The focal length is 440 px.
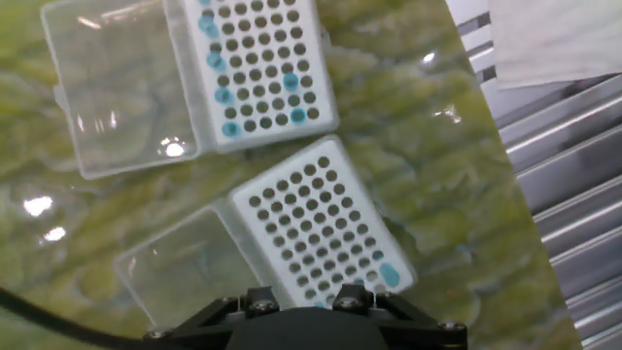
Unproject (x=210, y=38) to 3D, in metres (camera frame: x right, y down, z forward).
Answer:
(-0.065, -0.084, 0.278)

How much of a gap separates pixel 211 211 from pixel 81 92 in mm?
132

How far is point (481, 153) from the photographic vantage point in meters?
0.352

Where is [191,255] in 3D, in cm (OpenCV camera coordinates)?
(-9.6, 6.7, 34.7)

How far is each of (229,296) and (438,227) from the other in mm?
176

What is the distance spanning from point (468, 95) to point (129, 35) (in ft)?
0.868

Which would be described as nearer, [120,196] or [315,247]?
[315,247]

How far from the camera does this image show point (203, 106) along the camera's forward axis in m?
0.290

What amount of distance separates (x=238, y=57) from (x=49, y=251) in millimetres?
216

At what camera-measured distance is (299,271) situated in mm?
288

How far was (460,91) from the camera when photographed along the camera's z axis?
1.138ft

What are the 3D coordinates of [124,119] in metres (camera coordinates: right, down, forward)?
(-0.144, -0.039, 0.336)

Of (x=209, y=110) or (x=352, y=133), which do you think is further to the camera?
(x=352, y=133)

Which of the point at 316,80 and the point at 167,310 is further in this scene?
the point at 167,310

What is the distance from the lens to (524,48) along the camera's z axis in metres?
0.347

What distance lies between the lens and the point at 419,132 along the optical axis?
0.348 m

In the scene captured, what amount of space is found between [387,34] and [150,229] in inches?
9.42

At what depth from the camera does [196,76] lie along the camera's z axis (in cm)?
28.7

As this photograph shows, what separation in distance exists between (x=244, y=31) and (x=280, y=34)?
0.90 inches

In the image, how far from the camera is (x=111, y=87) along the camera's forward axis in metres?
0.334

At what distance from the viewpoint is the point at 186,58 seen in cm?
28.9
